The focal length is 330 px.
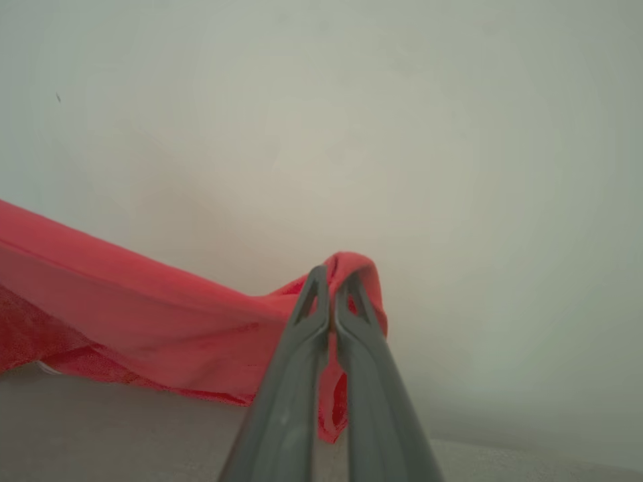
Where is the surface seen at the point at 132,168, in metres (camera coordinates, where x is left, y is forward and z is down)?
(0.207, 0.380, -0.080)

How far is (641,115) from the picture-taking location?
22.1 cm

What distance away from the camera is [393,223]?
1.014 ft

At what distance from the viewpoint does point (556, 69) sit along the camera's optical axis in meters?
0.230

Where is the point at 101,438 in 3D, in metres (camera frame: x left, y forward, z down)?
(0.193, 0.279, 0.173)

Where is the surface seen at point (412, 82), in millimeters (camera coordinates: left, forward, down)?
(-74, 264, -126)

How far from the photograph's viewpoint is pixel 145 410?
0.303m

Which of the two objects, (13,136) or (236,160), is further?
(13,136)

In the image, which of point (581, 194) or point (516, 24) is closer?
point (516, 24)

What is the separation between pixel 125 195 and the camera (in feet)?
1.305

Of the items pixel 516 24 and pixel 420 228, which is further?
pixel 420 228

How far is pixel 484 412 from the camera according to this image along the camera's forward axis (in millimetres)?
361

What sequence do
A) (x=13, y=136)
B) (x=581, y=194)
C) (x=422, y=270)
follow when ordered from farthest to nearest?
(x=13, y=136) → (x=422, y=270) → (x=581, y=194)

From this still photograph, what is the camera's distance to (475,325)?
31.9 centimetres

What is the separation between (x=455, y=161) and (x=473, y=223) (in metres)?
0.059

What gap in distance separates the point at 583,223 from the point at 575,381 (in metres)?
0.174

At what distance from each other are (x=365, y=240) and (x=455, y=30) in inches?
7.26

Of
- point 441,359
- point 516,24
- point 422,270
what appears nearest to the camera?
point 516,24

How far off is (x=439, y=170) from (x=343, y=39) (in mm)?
131

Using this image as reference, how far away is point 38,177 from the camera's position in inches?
17.05

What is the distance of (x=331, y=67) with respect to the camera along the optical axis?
0.279 metres

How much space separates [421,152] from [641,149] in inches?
6.51

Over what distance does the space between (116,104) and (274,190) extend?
188mm
